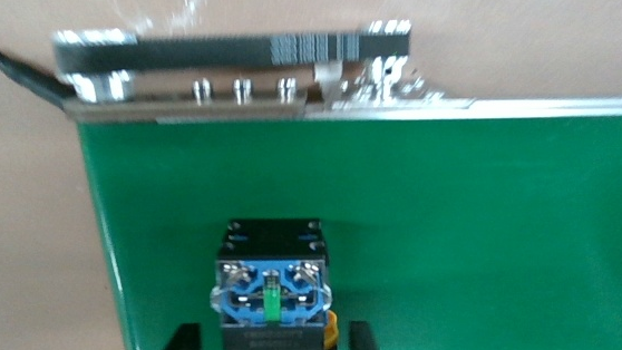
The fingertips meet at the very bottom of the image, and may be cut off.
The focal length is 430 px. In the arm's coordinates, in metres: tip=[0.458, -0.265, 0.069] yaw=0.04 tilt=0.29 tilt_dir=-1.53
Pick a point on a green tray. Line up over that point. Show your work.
Green tray: pixel (493, 242)
Where the gripper would land: (275, 344)
Error right in the image: about 0.081 m
Error up in the image: about 0.038 m
Image right, in the arm's axes = (cos(yaw), sin(yaw)) = (cos(0.04), sin(0.04)) = (0.999, 0.040)
Image up, in the arm's axes = (-sin(yaw), cos(yaw)) = (-0.040, 0.999)
Move = error right * image right + error up * image up = 0.081 * (0.999, 0.040) + 0.038 * (-0.040, 0.999) = (0.079, 0.041) m
Goal = tip + move = (0.458, -0.265) + (0.079, 0.041) = (0.537, -0.224) m
Length of the move = sqrt(0.079^2 + 0.041^2) = 0.089 m
Lined up already (within 0.02 m)? 0.089 >= 0.02, so no
